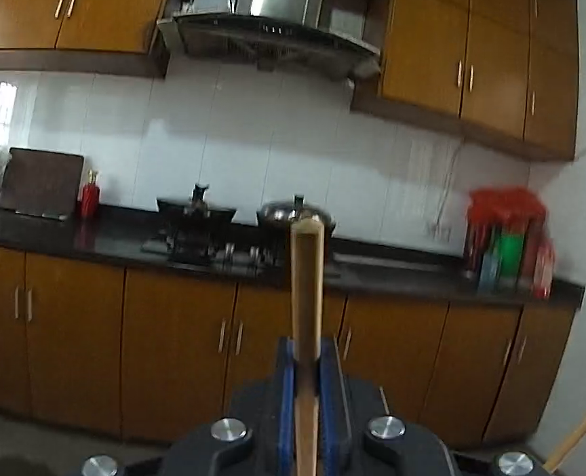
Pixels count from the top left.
- the red bag at <509, 201> to the steel range hood at <281, 1> dist: 147 centimeters
- viewer distance to the steel range hood at <281, 1>: 152 centimeters
- depth at the red bag at <509, 201>: 195 centimeters
- the surface at <2, 293> depth: 124 centimeters
- the surface at <348, 308> distance to camera: 145 centimeters
- distance from camera to the surface at <574, 119>: 175 centimeters
